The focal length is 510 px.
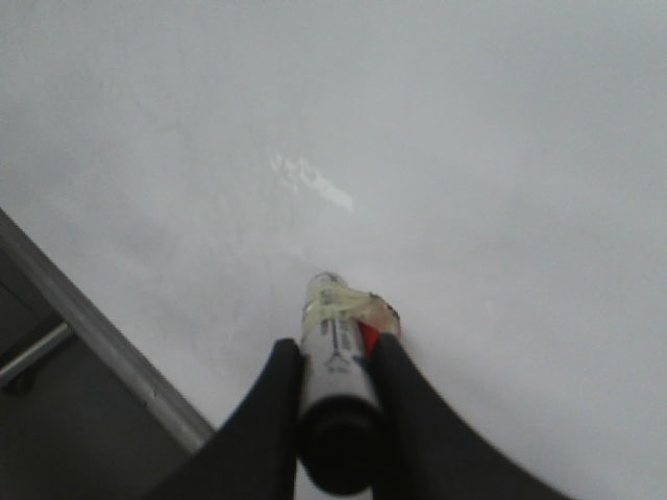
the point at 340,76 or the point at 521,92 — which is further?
the point at 340,76

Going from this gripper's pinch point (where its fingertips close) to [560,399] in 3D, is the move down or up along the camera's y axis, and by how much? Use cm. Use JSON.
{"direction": "down", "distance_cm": 2.1}

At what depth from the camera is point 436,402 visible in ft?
0.277

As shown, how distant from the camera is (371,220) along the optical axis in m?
0.202

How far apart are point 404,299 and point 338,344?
0.095 meters

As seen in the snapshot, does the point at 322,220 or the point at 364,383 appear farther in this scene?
the point at 322,220

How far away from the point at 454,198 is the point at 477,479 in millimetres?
132

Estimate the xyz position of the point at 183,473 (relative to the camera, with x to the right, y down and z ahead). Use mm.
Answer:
(-20, 30, 67)

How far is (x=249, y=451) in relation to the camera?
0.235 feet

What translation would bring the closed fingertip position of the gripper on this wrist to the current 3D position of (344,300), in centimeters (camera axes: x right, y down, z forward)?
(0.1, -1.6, 1.4)

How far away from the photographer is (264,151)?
0.748ft

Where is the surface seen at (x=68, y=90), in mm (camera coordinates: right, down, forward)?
(-157, -87, 301)

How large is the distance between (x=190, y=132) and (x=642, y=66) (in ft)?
0.623

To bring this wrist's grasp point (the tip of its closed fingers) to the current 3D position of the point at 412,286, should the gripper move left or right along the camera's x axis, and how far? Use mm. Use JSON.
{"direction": "right", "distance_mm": 28}

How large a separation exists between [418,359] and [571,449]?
0.186 feet

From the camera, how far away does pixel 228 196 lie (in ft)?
0.780

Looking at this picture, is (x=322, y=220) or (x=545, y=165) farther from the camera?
(x=322, y=220)

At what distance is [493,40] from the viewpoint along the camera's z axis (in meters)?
0.179

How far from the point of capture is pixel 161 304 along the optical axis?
259 mm

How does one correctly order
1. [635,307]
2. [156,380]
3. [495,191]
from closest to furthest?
[635,307] < [495,191] < [156,380]

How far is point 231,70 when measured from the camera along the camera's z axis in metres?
0.238

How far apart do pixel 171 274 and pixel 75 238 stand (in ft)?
0.265

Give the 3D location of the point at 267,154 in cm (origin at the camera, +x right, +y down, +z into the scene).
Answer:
(-3.1, -3.8, 22.7)

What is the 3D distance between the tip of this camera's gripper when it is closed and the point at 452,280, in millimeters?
81

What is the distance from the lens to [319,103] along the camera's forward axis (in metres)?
0.214

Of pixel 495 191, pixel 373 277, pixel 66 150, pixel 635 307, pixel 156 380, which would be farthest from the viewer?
pixel 66 150

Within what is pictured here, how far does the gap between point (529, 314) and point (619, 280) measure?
0.095 feet
